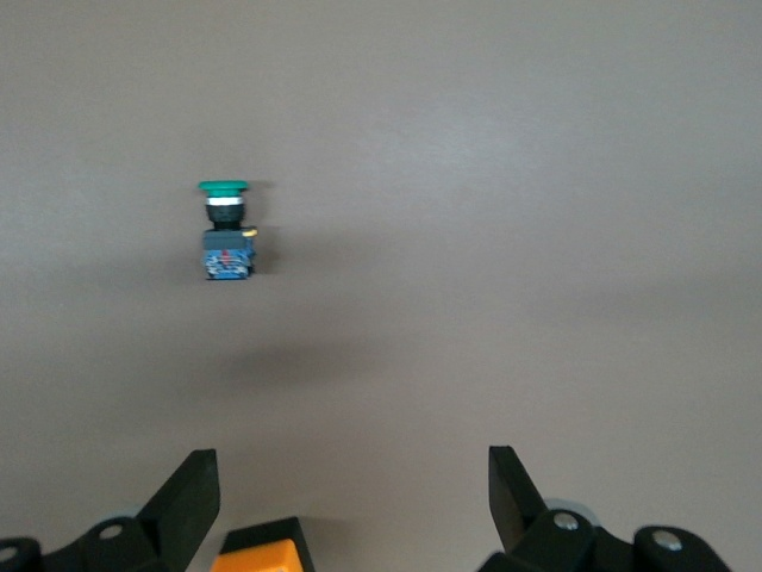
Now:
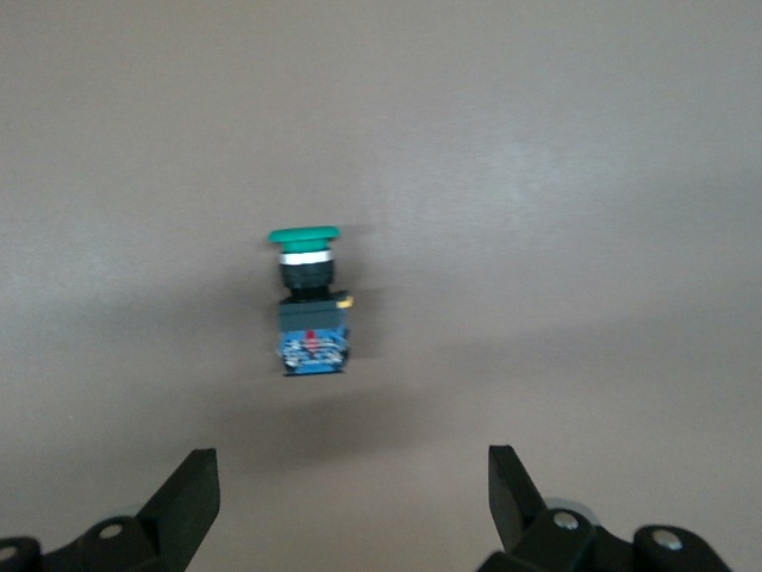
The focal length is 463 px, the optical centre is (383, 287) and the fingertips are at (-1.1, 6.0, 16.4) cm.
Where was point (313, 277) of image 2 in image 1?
[227, 214]
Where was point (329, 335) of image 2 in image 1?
[237, 254]
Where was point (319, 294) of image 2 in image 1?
[232, 227]
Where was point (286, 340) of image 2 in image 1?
[208, 255]
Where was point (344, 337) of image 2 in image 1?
[249, 257]
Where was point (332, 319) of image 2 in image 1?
[240, 243]
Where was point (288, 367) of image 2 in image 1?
[210, 274]
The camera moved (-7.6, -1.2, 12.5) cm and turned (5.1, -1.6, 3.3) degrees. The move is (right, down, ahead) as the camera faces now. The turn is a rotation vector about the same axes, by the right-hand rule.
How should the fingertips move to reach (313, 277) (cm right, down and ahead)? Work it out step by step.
Match in image 1: (227, 214)
Lens distortion: small
Corrected for the turn = (227, 214) rotated by (-5.1, 1.6, -3.3) degrees = (240, 265)
Parallax in x = 240 − 313 = -73 px
Pixels from centre = 240 − 383 = -143 px
Depth = (focal length × move right − pixels from centre × move ahead) / parallax = (463 × (-7.6) − (-143) × 12.5) / (-73) = (-3518.8 − (-1787.5)) / (-73) = -1731.3 / (-73) = 23.7 cm
Right of the camera = (x − centre x) × depth / focal length = (313 − 383) × 23.7 / 463 = -3.6 cm
Down from the camera = (y − centre y) × depth / focal length = (277 − 287) × 23.7 / 463 = -0.5 cm
Offset = (right, down, depth) − fingertips = (-3.6, -0.5, 23.7) − (-1.1, 6.0, 16.4) = (-2.5, -6.5, 7.3) cm
Between the fingers? no
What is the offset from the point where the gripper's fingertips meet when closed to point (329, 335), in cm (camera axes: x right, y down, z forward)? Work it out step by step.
Match in image 1: (237, 254)
Lens distortion: small
Corrected for the turn = (237, 254) rotated by (-5.1, 1.6, -3.3) degrees = (251, 303)
Parallax in x = 251 − 329 = -78 px
Pixels from centre = 251 − 383 = -132 px
Depth = (focal length × move right − pixels from centre × move ahead) / parallax = (463 × (-7.6) − (-132) × 12.5) / (-78) = (-3518.8 − (-1650)) / (-78) = -1868.8 / (-78) = 24.0 cm
Right of the camera = (x − centre x) × depth / focal length = (329 − 383) × 24.0 / 463 = -2.8 cm
Down from the camera = (y − centre y) × depth / focal length = (335 − 287) × 24.0 / 463 = 2.5 cm
Offset = (right, down, depth) − fingertips = (-2.8, 2.5, 24.0) − (-1.1, 6.0, 16.4) = (-1.7, -3.5, 7.6) cm
Between the fingers? no
